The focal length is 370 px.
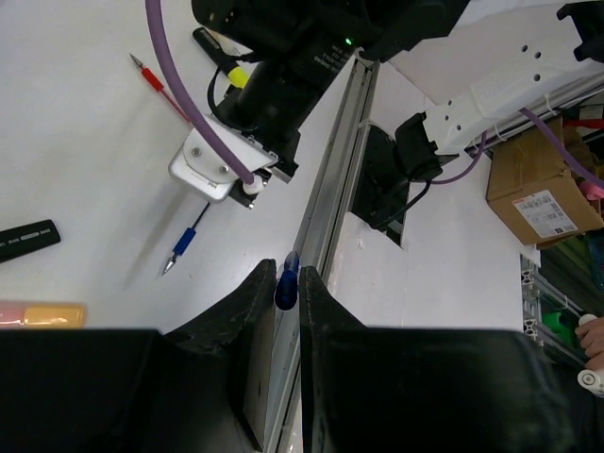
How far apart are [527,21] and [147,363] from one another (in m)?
0.82

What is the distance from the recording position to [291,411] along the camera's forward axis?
44.1 centimetres

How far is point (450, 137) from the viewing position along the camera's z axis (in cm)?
48.1

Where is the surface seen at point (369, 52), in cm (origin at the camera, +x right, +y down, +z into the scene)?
(4.6, -12.2, 25.4)

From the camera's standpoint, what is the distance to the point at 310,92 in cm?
28.7

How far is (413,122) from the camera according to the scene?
53.4cm

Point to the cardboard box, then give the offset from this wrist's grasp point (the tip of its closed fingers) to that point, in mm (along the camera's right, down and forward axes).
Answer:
(524, 170), offset (492, -147, 654)

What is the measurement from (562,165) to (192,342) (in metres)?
0.85

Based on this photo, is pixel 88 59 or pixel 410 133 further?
pixel 410 133

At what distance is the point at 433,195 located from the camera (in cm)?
73.4

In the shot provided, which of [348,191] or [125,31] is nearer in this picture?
[125,31]

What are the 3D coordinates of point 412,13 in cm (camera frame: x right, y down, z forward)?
(6.8, -13.2, 22.5)

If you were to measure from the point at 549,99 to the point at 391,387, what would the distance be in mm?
883

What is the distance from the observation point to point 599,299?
11.054 feet

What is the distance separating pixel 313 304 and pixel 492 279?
2.555ft

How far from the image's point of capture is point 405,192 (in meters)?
0.66

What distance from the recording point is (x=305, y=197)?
0.54 m

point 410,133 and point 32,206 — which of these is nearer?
point 32,206
